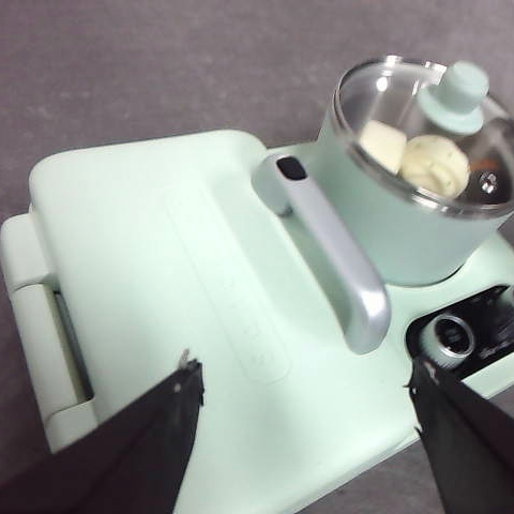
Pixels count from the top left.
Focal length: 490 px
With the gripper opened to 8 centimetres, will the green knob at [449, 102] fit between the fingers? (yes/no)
Yes
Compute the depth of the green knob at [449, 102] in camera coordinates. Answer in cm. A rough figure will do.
32 centimetres
